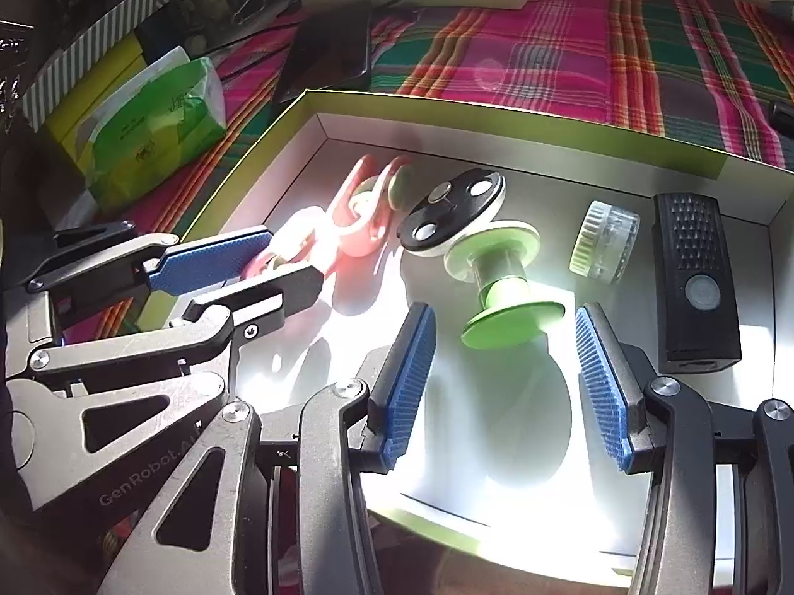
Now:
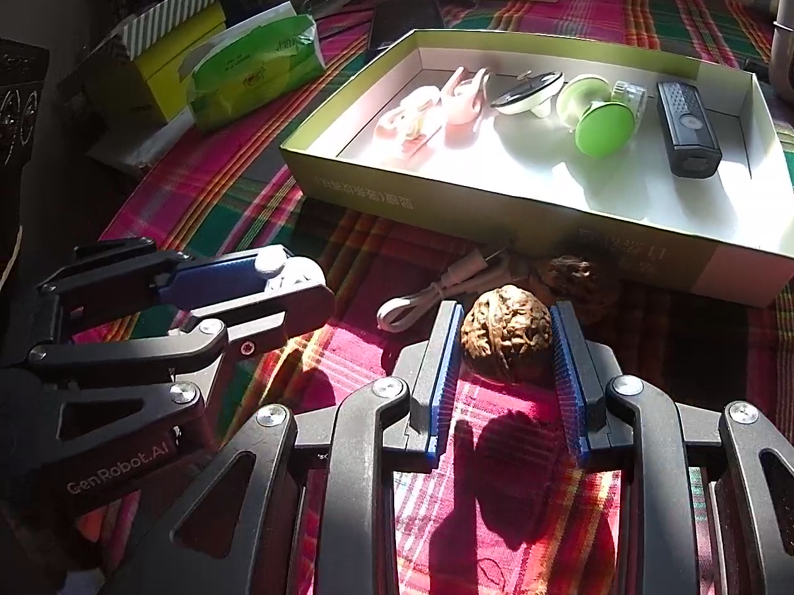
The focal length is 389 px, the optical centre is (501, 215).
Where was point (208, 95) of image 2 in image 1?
[103, 178]
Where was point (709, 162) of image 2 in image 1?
[719, 365]
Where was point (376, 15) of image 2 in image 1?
[296, 38]
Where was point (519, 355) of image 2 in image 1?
out of view
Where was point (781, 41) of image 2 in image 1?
out of view
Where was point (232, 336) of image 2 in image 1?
on the gripper
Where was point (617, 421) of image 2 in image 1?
on the gripper
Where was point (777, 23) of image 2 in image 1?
out of view
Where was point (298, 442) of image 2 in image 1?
on the gripper
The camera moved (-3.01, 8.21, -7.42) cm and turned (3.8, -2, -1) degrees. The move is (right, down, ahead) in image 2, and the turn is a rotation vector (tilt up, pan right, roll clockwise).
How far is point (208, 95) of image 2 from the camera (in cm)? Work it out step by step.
In image 1: (103, 178)
Lens distortion: too large to triangulate
Depth ≈ 25.2 cm
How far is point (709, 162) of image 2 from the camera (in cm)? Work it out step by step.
In image 1: (719, 365)
Lens distortion: too large to triangulate
Depth ≈ 17.3 cm
